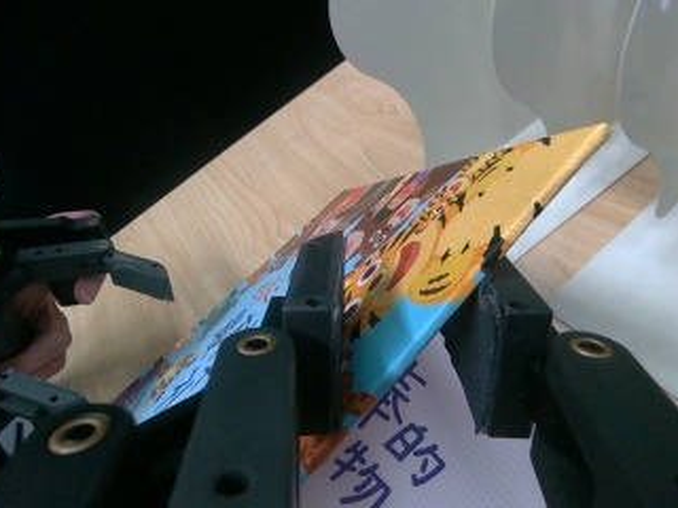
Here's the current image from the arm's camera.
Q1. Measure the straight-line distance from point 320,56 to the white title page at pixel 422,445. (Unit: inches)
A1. I get 37 inches.

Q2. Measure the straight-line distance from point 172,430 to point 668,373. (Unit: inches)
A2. I get 8 inches.

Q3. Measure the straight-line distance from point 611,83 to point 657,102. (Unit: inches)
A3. I get 3 inches.

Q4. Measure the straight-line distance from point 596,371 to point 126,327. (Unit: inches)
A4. I get 16 inches.

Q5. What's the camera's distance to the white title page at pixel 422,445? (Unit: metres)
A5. It's roughly 0.21 metres from the lens.

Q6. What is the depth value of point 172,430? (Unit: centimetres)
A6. Estimated at 7 centimetres.

